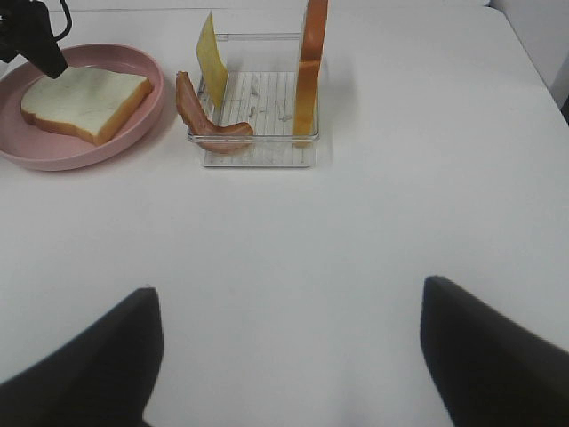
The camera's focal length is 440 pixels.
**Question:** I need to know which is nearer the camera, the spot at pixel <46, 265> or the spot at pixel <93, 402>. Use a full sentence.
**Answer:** Between the spot at pixel <93, 402> and the spot at pixel <46, 265>, the nearer to the camera turns out to be the spot at pixel <93, 402>.

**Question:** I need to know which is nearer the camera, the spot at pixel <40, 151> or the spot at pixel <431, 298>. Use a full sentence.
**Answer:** Between the spot at pixel <431, 298> and the spot at pixel <40, 151>, the nearer to the camera turns out to be the spot at pixel <431, 298>.

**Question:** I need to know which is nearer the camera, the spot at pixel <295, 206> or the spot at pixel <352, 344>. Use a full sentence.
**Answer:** Between the spot at pixel <352, 344> and the spot at pixel <295, 206>, the nearer to the camera turns out to be the spot at pixel <352, 344>.

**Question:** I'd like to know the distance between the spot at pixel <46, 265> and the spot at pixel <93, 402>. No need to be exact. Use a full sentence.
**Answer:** The distance from the spot at pixel <46, 265> to the spot at pixel <93, 402> is 0.38 meters.

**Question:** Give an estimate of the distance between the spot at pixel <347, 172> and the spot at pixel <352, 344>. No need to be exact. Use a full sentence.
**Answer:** Taking depth into account, the spot at pixel <347, 172> and the spot at pixel <352, 344> are 0.19 meters apart.

